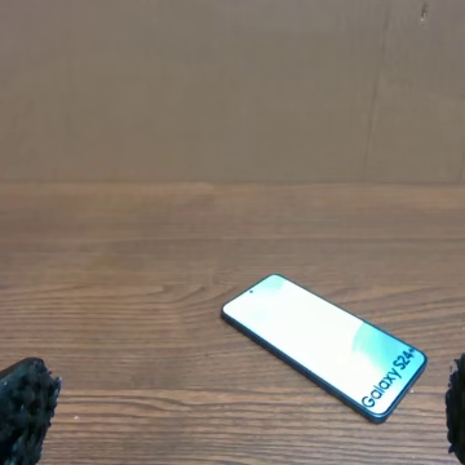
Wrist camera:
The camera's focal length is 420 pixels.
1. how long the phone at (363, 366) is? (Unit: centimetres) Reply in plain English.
The longest visible dimension of the phone at (363, 366) is 15.6 cm.
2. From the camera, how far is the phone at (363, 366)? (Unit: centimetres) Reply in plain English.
In this image, the depth of the phone at (363, 366) is roughly 31.2 cm.
